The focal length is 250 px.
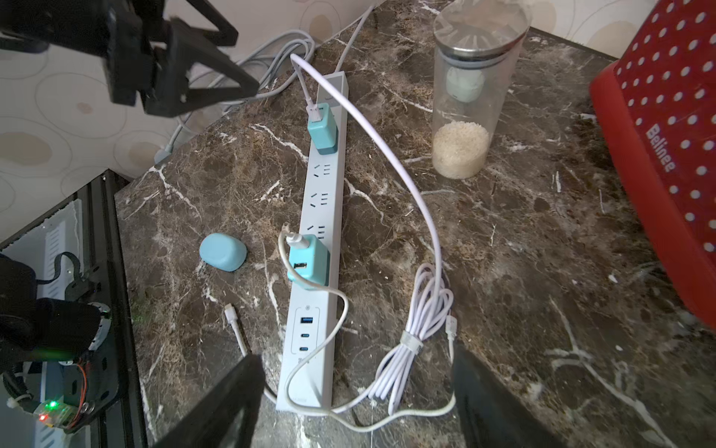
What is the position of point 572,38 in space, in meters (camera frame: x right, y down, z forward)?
(0.335, -0.266, 0.387)

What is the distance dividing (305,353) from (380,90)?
373 millimetres

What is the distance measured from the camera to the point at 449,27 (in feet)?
0.636

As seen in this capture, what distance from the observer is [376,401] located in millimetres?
234

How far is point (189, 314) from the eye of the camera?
1.044 feet

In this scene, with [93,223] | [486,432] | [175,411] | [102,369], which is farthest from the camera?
[93,223]

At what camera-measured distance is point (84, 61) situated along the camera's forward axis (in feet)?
1.281

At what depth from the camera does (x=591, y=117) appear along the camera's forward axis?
1.002 ft

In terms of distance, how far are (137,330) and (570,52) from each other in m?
0.690

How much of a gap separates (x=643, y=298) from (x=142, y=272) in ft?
1.920

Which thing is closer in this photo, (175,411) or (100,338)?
(175,411)

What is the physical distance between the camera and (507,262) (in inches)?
10.15

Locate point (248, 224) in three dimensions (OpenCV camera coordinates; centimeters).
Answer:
(-15.5, 0.3, 35.6)

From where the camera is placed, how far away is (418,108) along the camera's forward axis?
0.376m

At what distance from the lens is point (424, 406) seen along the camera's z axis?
224 millimetres

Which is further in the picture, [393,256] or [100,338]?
[100,338]

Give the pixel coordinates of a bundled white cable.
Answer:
[423,310]

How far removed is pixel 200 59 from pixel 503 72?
0.230 meters
